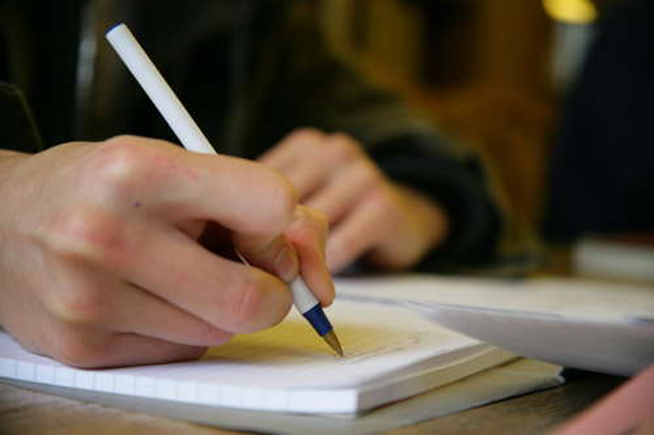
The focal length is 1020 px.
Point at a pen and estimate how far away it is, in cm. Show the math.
Position in the image: (203, 146)
Opposite edges: (114, 26), (342, 355)
Size in pixels = √((342 − 114)² + (355 − 26)²) = 400 px
True size ≈ 13.2 cm
Depth = focal length × true size ÷ size in pixels = 1020 × 13.2 ÷ 400 = 33.7 cm
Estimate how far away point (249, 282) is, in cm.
30.6
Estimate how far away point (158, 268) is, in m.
0.30
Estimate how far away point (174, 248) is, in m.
0.30
